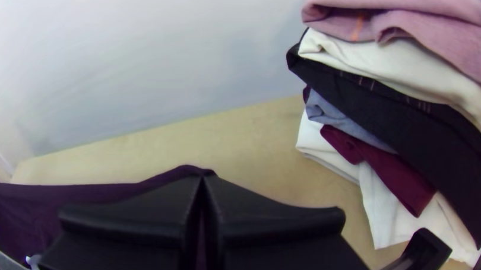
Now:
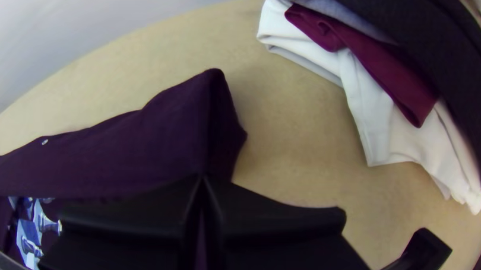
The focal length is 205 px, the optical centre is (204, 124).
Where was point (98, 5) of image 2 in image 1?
[150, 86]
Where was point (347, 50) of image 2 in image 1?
[366, 163]
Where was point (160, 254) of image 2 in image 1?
on the gripper
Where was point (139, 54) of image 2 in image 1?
[191, 147]
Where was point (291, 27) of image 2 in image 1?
[324, 142]
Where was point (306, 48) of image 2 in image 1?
[335, 159]
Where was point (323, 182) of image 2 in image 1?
hidden
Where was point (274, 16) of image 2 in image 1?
[311, 130]
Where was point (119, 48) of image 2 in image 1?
[171, 136]
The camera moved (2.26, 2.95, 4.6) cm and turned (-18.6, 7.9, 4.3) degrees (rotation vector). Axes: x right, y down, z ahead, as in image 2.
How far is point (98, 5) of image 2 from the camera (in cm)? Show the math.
In image 1: (150, 86)
Lens distortion: too large to triangulate
Depth ≈ 28.7 cm
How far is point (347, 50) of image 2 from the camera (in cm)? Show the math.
In image 1: (366, 163)
Lens distortion: too large to triangulate
Depth ≈ 11.8 cm
